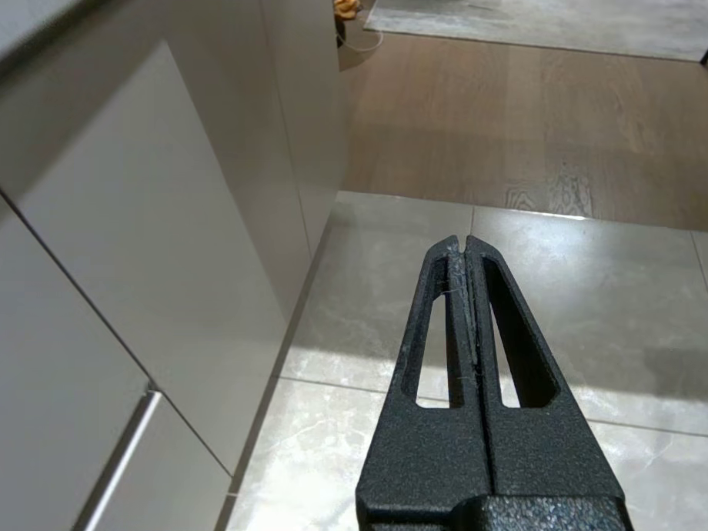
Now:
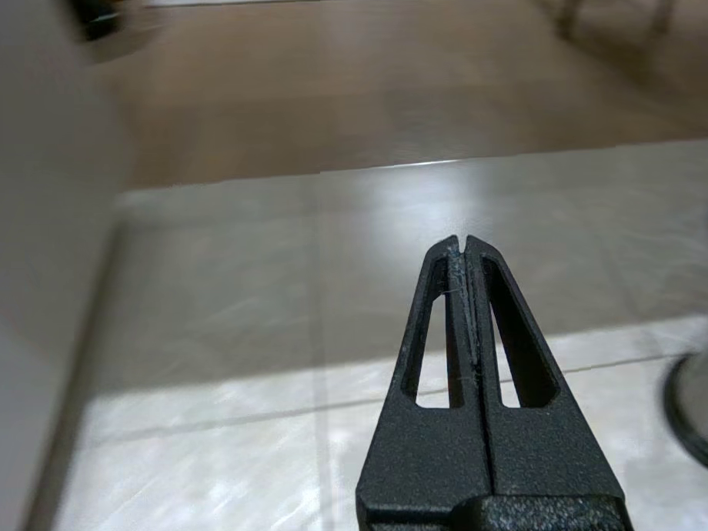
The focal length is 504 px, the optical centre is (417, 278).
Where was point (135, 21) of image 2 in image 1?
[354, 41]
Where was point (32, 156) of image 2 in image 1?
[303, 169]
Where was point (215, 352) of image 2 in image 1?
[381, 336]
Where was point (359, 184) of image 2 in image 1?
[513, 224]
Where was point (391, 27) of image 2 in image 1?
[566, 81]
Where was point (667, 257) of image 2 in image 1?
out of view
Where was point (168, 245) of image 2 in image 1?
[357, 242]
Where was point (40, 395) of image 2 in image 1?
[274, 338]
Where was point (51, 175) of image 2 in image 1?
[308, 183]
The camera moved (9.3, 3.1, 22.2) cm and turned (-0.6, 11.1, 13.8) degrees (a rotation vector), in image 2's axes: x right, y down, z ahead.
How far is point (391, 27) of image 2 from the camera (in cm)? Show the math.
Same point in image 1: (566, 81)
Lens distortion: small
With the camera's turn undone = (566, 81) rotated by (0.6, -11.1, -13.8) degrees = (416, 63)
Parallax in y = 63 - 27 = 36 px
Pixels from centre = 63 - 278 = -215 px
Depth = (focal length * move down - pixels from centre * move ahead) / parallax = (504 * 3.1 - (-215) * 22.2) / 36 = (1562.4 - (-4773)) / 36 = 6335.4 / 36 = 176.0 cm
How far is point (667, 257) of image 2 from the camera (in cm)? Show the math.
Same point in image 1: out of view, so can't triangulate
Depth by eye: about 106.8 cm
